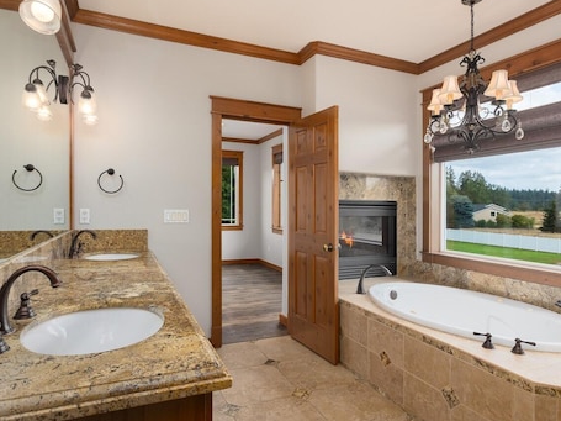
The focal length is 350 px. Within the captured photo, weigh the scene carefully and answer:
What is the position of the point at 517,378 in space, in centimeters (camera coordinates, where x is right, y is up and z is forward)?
(106, -75, 161)

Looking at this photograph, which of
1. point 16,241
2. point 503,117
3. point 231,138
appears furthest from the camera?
point 231,138

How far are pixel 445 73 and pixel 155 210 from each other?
299 cm

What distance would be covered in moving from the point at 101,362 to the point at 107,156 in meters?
2.29

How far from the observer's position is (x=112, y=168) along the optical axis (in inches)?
110

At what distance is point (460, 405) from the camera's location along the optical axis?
1860 mm

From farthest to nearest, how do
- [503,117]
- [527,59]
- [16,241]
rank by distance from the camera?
[527,59] → [503,117] → [16,241]

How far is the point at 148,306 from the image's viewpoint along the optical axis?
1310mm

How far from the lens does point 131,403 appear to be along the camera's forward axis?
2.39 ft

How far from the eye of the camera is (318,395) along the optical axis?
2.38m

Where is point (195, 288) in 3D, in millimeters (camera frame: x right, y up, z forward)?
(-748, -676, 3090)

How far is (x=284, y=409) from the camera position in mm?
2221

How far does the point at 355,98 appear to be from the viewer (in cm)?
338

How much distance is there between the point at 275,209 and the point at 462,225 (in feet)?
12.7

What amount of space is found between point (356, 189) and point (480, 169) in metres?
1.12

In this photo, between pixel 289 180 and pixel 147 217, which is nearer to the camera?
pixel 147 217

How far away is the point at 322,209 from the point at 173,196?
1.28 metres

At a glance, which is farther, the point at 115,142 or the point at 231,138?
the point at 231,138

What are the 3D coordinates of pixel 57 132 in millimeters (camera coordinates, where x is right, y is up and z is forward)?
(-1398, 489, 2166)

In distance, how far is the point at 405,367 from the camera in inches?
87.3

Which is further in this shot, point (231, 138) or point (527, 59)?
point (231, 138)

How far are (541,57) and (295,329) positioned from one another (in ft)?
9.80

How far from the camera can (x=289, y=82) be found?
3420 mm
